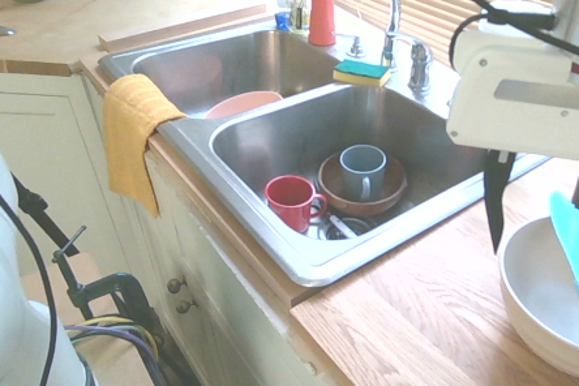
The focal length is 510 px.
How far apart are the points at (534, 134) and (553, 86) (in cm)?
3.6
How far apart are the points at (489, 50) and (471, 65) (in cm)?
1.5
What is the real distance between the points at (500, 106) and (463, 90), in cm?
2.8
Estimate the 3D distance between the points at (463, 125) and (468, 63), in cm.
4.5
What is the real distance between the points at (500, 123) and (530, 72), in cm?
4.0
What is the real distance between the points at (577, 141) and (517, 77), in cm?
6.2
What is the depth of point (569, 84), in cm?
34.3
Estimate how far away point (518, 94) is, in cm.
35.4
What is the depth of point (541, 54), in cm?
33.7
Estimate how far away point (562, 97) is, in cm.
34.8
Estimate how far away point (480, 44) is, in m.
0.347
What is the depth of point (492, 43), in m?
0.343
